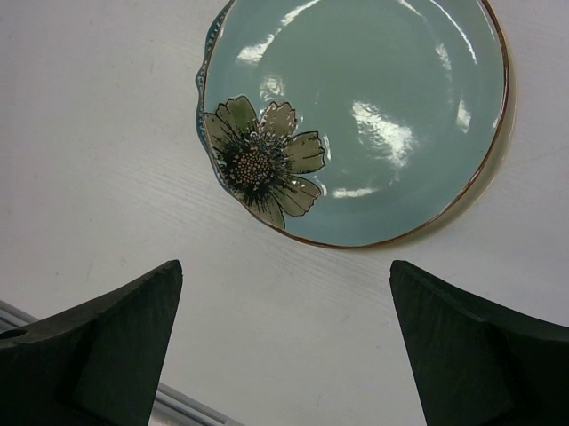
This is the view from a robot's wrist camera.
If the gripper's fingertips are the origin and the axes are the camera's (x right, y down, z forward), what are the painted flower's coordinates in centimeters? -1.9, -6.7, 10.6
